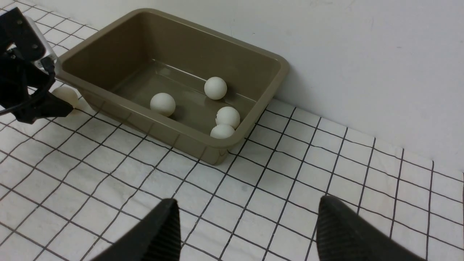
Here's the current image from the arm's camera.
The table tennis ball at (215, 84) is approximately 4.0 cm in width.
